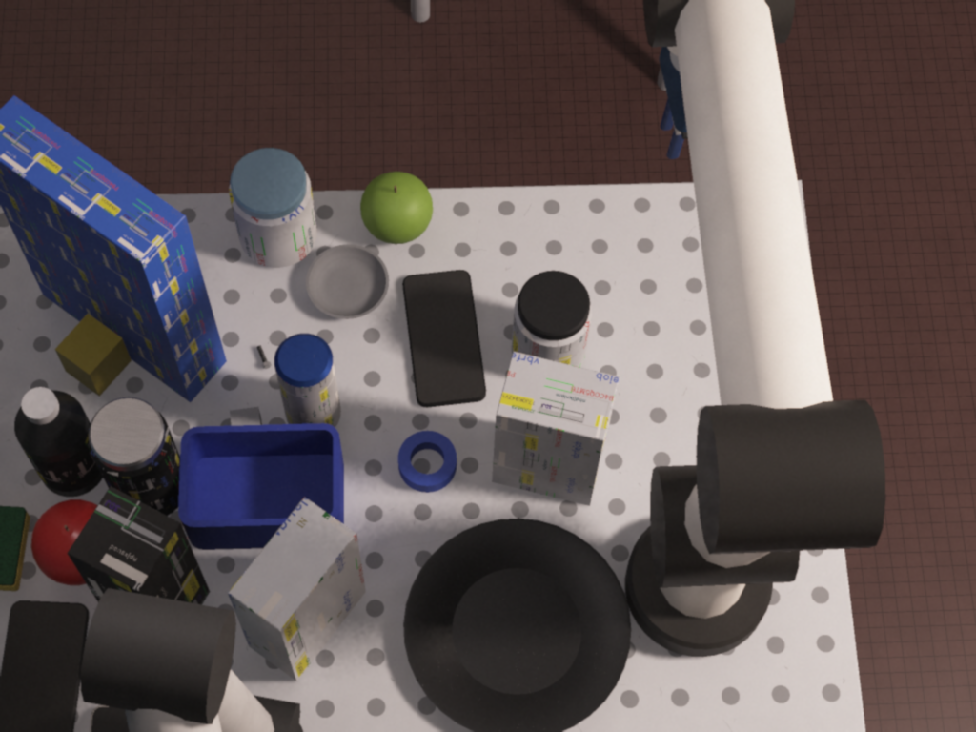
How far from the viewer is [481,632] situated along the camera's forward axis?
1.688 metres

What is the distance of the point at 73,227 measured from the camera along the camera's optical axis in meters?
1.546

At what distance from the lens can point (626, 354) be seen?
71.04 inches

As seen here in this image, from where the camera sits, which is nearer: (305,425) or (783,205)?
(783,205)

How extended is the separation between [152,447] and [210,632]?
19.85 inches

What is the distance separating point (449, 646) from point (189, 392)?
0.348 meters

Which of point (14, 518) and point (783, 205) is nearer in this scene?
point (783, 205)

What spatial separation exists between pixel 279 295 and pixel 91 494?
26.7 cm

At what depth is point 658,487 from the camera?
1.526 metres

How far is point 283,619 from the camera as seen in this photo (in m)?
1.514

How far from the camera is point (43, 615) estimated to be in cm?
168.2

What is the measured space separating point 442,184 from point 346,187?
137 mm

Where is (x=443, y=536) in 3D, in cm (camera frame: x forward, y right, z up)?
(172.8, -4.1, -15.9)

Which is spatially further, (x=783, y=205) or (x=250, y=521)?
(x=250, y=521)

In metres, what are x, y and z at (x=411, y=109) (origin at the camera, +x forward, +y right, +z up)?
(2.678, -0.111, 0.373)

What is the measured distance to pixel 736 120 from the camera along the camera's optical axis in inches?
54.36

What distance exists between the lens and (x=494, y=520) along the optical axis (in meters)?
1.717
